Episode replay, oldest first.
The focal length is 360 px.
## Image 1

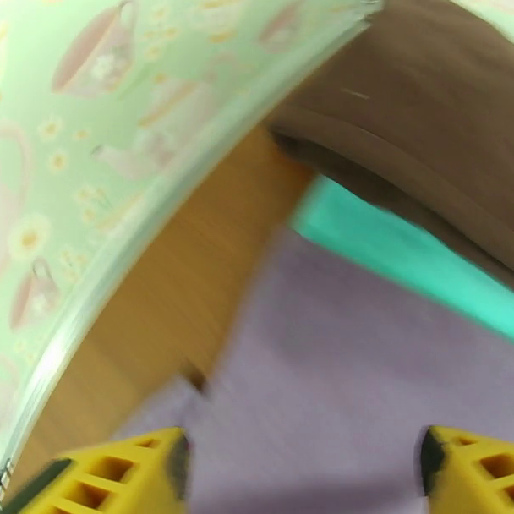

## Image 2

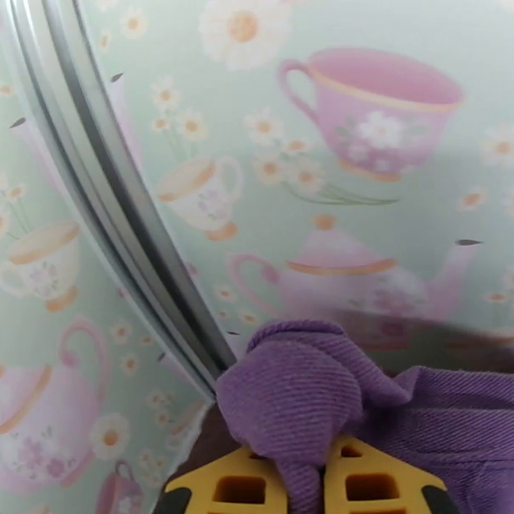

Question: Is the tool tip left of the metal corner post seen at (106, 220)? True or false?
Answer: False

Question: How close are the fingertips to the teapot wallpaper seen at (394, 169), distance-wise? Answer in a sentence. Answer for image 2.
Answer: The gap between the jaw tips and the teapot wallpaper seen at (394, 169) is about 3.9 inches.

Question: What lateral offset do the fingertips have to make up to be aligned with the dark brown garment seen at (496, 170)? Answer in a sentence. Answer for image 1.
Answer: With respect to the gripper tips, the lateral displacement of the dark brown garment seen at (496, 170) is 4.3 inches right.

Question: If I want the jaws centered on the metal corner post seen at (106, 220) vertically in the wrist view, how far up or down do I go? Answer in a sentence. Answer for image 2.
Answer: In the wrist camera image, the vertical offset of the metal corner post seen at (106, 220) from the gripper's pointing line is 1.1 inches up.

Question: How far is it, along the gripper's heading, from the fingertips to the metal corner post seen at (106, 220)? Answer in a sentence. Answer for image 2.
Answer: Counting only the direction the gripper points, the metal corner post seen at (106, 220) is ahead of the jaw tips by 4.3 inches.

